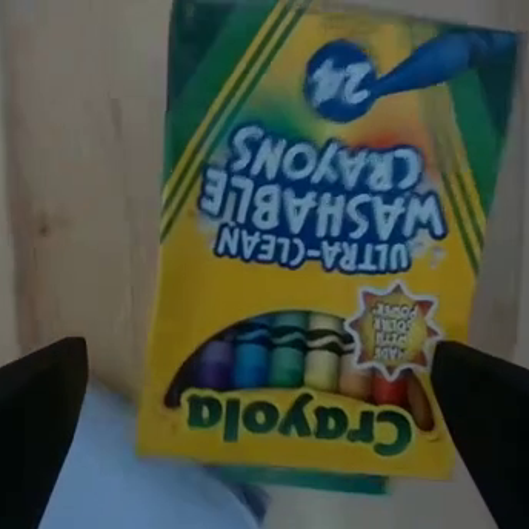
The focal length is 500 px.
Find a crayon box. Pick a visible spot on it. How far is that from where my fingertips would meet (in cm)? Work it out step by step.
Where the fingertips would meet: at (271, 368), depth ≈ 11.0 cm
Crayon box: at (339, 106), depth ≈ 10.6 cm
Ahead = object depth - fingertip depth = 10.6 - 11.0 = -0.4 cm
Right of the fingertips ≈ 1.4 cm
Down from the fingertips ≈ -5.6 cm
Straight-line distance = √(ahead² + right² + down²) = √((-0.4)² + 1.4² + (-5.6)²) = 5.8 cm
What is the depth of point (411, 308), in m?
0.111
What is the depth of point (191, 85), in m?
0.105
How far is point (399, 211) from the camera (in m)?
0.108
